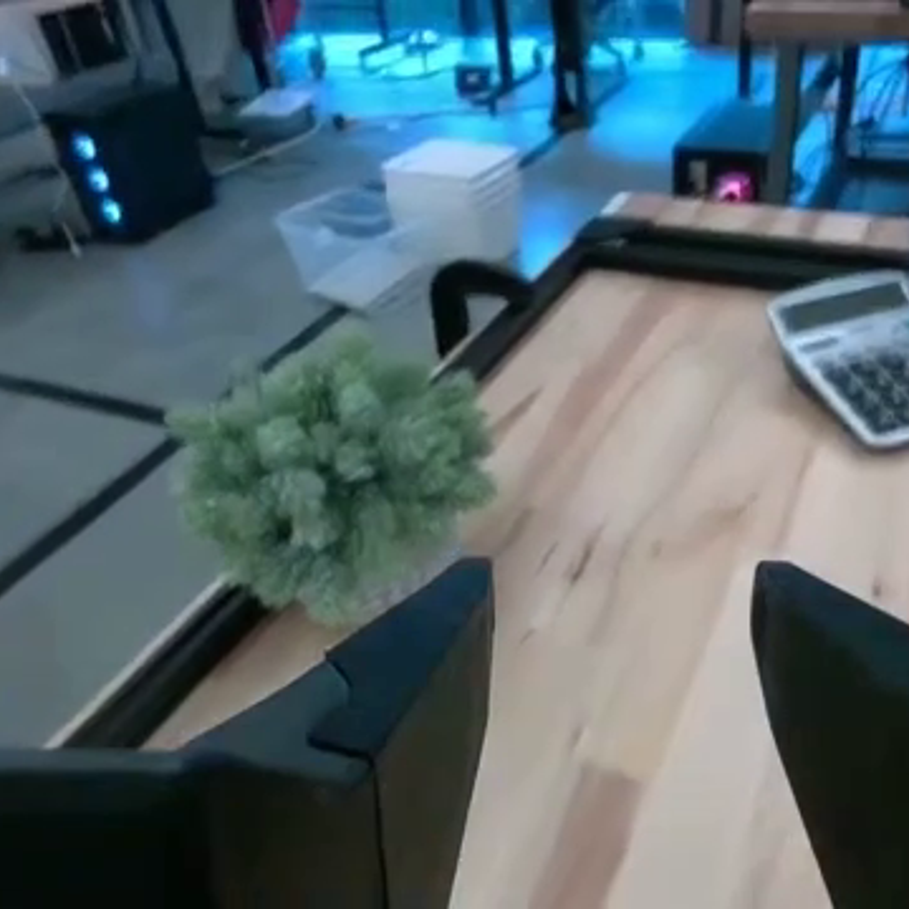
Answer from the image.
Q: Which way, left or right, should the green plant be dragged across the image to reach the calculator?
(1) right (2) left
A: 1
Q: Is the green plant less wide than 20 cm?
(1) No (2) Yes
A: 2
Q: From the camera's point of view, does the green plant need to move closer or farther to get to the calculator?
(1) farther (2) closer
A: 1
